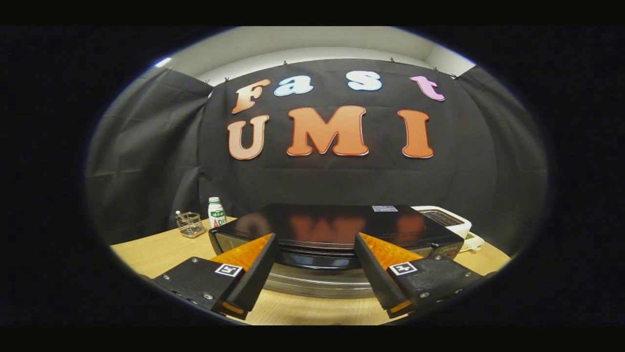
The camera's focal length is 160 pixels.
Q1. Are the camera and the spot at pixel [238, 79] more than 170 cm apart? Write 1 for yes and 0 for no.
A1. 0

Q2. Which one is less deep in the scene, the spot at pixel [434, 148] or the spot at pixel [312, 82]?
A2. The spot at pixel [434, 148].

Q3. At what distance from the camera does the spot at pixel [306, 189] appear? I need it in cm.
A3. 69.2 cm.

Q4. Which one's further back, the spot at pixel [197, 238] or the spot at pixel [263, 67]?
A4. The spot at pixel [263, 67].

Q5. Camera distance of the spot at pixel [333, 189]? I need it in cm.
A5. 66.5 cm.

